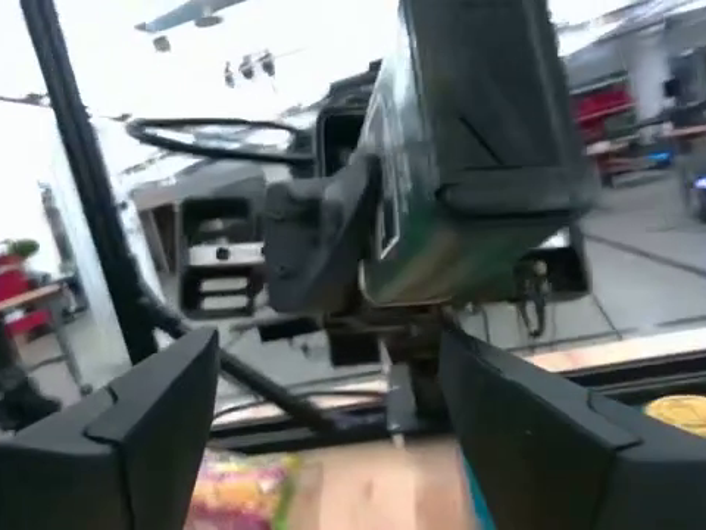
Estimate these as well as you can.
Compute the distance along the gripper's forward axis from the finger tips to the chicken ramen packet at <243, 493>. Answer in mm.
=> About 276 mm, forward only.
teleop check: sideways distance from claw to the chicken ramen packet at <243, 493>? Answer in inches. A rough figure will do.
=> 2 in to the left, more or less.
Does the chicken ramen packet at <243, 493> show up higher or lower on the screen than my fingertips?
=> The chicken ramen packet at <243, 493> is lower in the frame.
